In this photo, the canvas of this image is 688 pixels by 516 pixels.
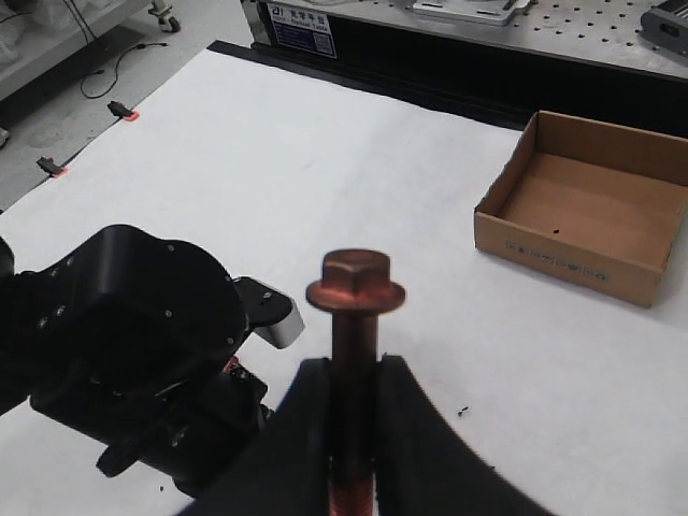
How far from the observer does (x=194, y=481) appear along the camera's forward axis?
11.36 inches

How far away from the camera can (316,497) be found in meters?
0.07

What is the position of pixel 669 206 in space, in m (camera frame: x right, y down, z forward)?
(0.289, -0.024, 0.482)

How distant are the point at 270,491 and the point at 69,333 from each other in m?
0.18

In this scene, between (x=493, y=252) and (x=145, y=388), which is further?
(x=493, y=252)

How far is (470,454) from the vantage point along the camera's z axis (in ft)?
0.25

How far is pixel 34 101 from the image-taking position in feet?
7.09

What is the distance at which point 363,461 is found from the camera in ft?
0.34

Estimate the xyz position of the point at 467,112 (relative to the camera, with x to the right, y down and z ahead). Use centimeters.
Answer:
(13.9, -14.4, 62.9)

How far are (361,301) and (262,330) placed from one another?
21.8 centimetres

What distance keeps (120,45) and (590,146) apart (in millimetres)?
2281

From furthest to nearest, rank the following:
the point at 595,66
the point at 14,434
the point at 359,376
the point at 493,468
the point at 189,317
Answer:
the point at 595,66
the point at 14,434
the point at 493,468
the point at 189,317
the point at 359,376

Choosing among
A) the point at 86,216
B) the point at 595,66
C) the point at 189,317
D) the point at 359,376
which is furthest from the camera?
the point at 86,216

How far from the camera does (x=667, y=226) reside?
47.0 centimetres

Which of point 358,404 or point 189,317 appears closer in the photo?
point 358,404

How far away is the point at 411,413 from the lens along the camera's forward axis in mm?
85

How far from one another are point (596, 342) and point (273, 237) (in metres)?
0.32

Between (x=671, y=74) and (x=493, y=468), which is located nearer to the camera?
(x=493, y=468)

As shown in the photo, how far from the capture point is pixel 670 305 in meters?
0.43

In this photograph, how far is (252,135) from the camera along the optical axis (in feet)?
2.21

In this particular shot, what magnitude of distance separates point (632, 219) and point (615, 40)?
0.673ft

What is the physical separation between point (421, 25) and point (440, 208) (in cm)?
25.4

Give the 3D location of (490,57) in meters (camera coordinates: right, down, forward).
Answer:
(0.162, -0.203, 0.611)
